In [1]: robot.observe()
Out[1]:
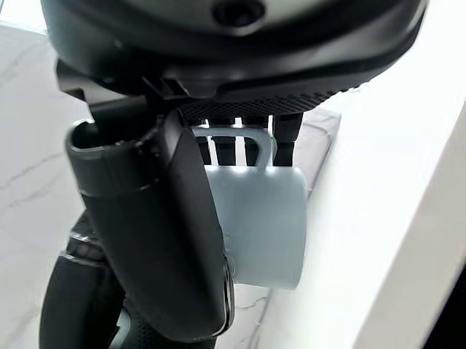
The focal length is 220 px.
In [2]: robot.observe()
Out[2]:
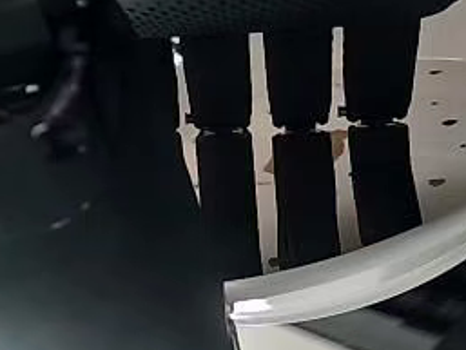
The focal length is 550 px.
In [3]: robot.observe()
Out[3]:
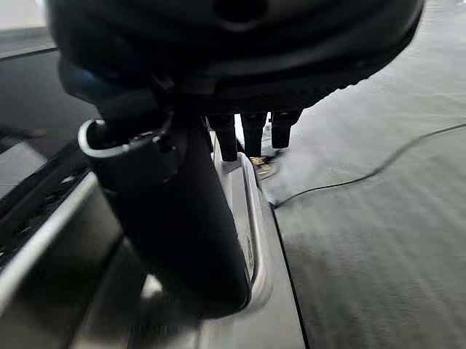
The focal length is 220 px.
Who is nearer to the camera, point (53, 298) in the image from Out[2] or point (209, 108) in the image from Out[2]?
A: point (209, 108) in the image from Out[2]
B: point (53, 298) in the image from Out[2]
B
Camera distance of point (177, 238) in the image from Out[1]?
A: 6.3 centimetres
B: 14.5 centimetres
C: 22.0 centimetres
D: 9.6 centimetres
A
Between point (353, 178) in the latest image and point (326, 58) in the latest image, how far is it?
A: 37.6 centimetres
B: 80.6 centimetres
B
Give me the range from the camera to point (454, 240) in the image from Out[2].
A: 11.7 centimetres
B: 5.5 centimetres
A
